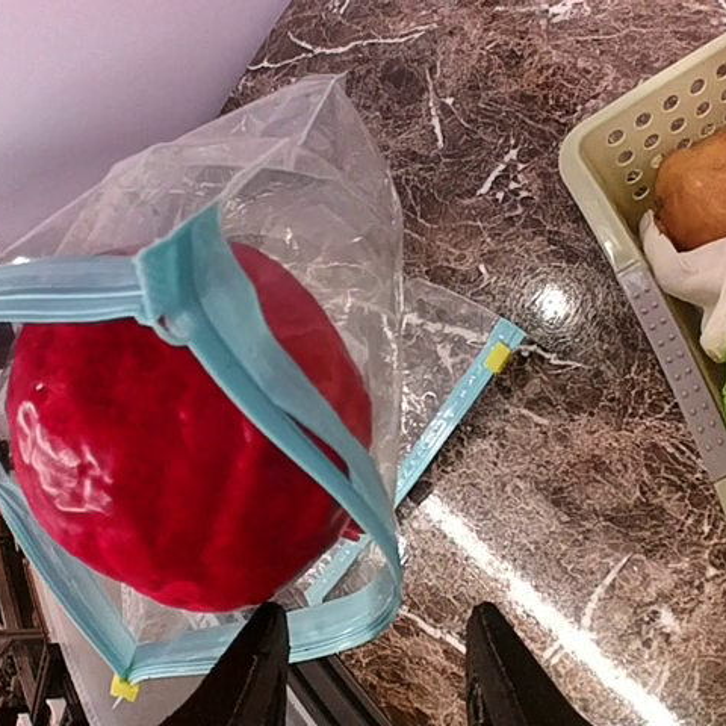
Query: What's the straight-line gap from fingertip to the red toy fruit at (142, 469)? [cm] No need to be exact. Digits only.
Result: 5
